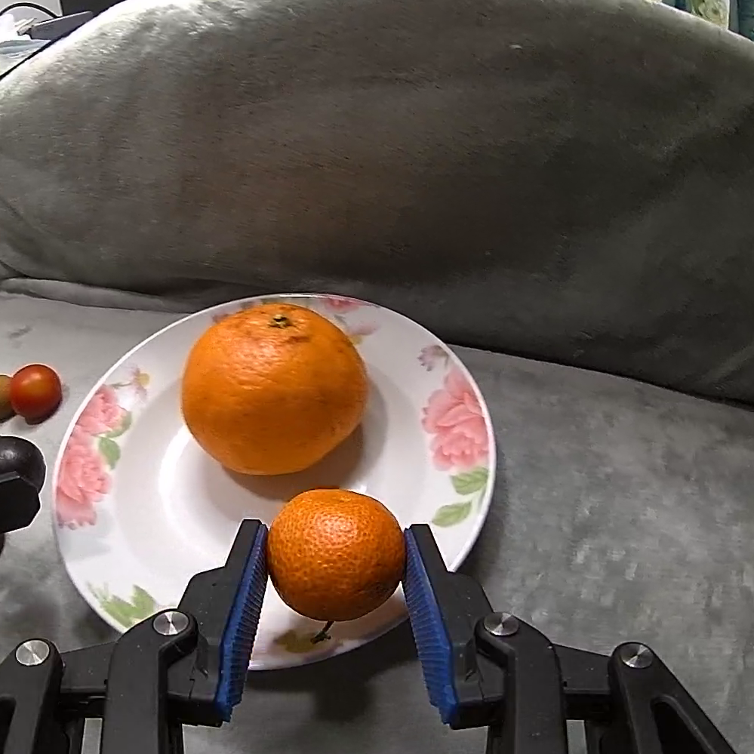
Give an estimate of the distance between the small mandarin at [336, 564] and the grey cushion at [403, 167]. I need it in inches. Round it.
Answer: Straight line: 6 inches.
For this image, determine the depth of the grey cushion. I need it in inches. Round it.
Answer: About 7 inches.
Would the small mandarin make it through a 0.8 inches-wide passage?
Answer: No.
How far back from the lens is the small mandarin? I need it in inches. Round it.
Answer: Somewhere near 4 inches.
